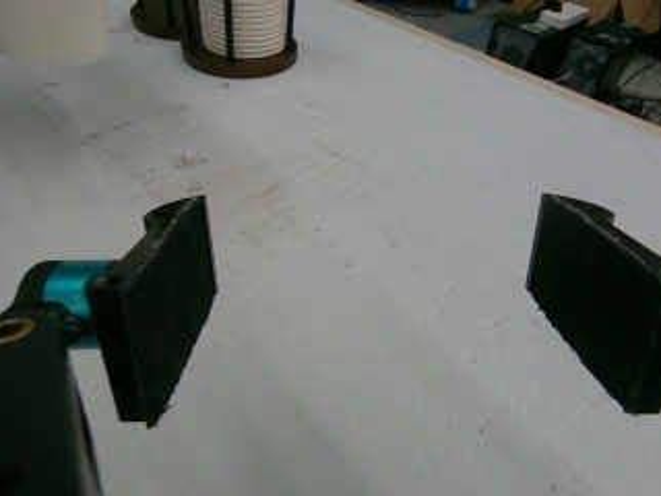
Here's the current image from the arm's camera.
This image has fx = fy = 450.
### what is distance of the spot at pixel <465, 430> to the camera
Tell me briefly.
Roughly 18.2 centimetres.

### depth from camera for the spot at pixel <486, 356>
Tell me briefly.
20.8 centimetres, roughly.

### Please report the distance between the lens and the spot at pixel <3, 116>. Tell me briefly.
Roughly 32.2 centimetres from the viewpoint.

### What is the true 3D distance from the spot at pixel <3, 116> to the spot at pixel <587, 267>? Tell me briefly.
Roughly 38.3 centimetres in a straight line.

